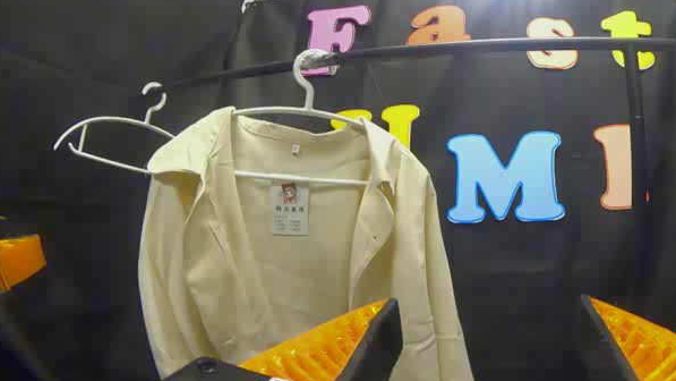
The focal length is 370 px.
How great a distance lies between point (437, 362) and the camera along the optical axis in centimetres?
50.6

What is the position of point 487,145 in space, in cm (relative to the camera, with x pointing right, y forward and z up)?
(44.2, 100.3, 15.1)

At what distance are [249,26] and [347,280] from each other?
1363mm

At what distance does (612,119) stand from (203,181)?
1.08 m

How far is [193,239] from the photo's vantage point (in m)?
0.41

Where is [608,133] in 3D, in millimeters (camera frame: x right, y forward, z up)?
(786, 834, 185)

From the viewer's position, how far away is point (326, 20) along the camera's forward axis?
4.207ft

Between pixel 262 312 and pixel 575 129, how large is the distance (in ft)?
3.24

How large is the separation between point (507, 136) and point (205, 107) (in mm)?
1182

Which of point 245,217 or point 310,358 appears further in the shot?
point 245,217

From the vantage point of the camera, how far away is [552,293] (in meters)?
0.91

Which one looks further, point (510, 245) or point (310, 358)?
point (510, 245)

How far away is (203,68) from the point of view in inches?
52.64

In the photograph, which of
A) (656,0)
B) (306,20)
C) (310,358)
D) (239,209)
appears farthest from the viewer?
(306,20)

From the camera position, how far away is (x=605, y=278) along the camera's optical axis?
0.84 metres

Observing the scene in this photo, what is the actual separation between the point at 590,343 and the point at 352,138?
434mm

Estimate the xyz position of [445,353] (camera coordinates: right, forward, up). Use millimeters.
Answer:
(146, 525, -305)

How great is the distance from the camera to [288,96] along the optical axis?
1302 millimetres

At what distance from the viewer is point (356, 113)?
119.5cm

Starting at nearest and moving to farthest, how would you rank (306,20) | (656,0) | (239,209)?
1. (239,209)
2. (656,0)
3. (306,20)

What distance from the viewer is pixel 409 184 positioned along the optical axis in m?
0.49

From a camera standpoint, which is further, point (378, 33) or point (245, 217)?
point (378, 33)

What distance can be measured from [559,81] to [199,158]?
104.0 cm
